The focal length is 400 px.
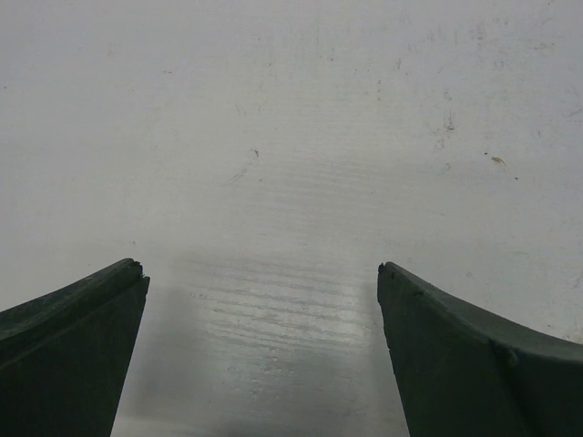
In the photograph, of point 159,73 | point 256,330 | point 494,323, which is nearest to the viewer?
point 494,323

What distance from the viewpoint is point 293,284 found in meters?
0.18

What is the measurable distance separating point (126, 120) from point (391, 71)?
0.15 meters

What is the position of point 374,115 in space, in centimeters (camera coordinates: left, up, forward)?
(-4.3, 5.3, 20.5)

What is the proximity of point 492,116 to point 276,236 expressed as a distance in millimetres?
124

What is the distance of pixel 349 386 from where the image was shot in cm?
16.1

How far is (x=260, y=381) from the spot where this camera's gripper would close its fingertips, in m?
0.05

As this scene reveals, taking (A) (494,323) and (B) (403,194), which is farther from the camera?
(B) (403,194)

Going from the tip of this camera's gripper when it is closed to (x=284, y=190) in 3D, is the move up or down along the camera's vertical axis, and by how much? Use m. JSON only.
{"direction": "up", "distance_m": 0.032}

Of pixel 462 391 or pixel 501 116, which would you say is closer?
pixel 462 391

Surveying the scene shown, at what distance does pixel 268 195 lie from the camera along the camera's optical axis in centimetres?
19.3

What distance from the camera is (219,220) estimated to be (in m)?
0.19

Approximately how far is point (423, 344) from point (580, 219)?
0.13 m

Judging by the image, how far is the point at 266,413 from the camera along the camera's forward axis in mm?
159

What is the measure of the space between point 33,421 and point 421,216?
16.2 centimetres

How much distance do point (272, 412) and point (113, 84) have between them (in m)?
0.19

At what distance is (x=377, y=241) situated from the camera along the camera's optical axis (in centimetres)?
18.2

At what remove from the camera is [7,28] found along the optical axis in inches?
9.53

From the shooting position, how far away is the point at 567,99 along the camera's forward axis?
0.20 metres

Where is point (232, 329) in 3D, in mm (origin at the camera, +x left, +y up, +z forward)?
(26, -49, 171)

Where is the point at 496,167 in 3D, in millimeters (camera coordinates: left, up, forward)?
(-97, 24, 192)

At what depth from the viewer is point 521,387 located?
0.06 m

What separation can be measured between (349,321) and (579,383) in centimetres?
12.2

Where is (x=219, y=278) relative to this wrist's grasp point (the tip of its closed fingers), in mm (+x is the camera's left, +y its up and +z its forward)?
(21, -9, 31)

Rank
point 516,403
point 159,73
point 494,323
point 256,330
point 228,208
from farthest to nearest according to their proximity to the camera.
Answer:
1. point 159,73
2. point 228,208
3. point 256,330
4. point 494,323
5. point 516,403

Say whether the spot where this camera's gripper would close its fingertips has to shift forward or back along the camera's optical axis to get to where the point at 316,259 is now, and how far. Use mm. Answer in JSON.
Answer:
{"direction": "forward", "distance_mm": 32}
